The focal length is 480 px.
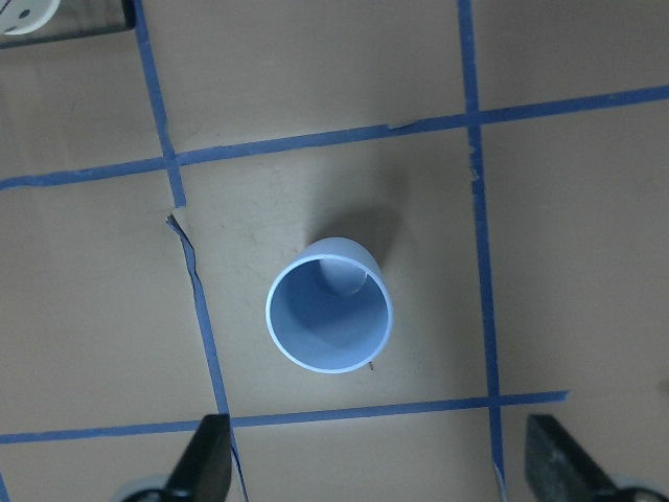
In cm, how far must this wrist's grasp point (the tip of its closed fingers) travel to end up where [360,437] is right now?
26.5

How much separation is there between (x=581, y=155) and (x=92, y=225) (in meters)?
0.366

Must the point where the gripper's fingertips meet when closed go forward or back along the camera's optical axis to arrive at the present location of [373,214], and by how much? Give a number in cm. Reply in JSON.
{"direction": "forward", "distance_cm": 19.7}

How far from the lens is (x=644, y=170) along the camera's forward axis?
342 mm

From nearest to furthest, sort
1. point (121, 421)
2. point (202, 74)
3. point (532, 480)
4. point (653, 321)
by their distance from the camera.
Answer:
point (532, 480) < point (202, 74) < point (653, 321) < point (121, 421)

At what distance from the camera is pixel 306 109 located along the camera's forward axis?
0.343 meters

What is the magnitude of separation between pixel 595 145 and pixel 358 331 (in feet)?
0.692

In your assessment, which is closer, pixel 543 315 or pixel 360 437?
pixel 543 315

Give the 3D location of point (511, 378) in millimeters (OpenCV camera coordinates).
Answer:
(137, 102, 385)

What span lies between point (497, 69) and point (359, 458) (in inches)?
12.78

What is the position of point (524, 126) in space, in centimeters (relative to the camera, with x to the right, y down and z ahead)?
(12.9, -8.7, 33.8)

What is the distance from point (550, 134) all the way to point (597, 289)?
12.3 cm

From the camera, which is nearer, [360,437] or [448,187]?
[448,187]

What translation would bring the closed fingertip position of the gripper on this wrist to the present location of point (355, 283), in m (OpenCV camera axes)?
(0.001, -0.032, 0.213)

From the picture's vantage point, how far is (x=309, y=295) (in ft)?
1.178

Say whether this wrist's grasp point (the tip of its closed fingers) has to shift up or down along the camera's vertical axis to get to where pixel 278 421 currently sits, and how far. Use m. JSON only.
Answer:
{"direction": "down", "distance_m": 0.086}

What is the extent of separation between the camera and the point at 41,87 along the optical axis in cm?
34.9

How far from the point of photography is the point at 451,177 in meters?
0.348

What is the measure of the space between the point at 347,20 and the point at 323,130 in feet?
0.243

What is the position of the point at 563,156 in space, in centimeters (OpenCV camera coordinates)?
(15.9, -6.6, 34.2)

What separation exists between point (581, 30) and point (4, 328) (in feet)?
1.623

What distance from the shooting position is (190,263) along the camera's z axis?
37.5cm

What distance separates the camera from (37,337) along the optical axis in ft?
1.313

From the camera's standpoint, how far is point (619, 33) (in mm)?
321

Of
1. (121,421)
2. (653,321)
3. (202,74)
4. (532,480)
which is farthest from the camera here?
(121,421)

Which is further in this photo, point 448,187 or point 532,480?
point 448,187

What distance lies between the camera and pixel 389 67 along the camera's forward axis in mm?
332
